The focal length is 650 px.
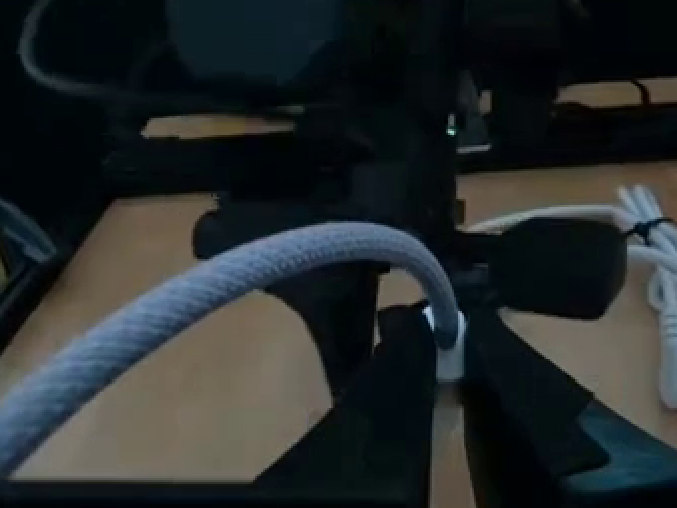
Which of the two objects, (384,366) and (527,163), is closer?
(384,366)

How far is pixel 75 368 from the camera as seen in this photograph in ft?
0.230

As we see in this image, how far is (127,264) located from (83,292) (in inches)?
1.51

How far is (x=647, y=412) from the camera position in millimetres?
321

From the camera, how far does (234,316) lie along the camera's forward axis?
42.9 centimetres

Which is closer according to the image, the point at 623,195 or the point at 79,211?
the point at 623,195

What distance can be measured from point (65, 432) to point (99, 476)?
0.110 ft

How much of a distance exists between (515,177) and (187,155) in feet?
0.963

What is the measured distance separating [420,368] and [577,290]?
0.513ft

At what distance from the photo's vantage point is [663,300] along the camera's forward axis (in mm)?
355

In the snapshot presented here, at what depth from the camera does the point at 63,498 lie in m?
0.036

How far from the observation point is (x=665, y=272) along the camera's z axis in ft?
1.194

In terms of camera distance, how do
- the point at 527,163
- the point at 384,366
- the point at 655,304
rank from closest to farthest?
the point at 384,366 → the point at 655,304 → the point at 527,163

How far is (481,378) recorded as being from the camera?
8.1cm

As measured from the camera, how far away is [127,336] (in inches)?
2.85

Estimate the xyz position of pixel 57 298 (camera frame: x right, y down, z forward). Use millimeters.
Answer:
(-197, 31, 470)

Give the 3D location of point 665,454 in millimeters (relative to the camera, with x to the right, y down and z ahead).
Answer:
(31, 19, 61)

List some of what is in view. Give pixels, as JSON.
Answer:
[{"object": "white braided cable", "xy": [193, 314]}]
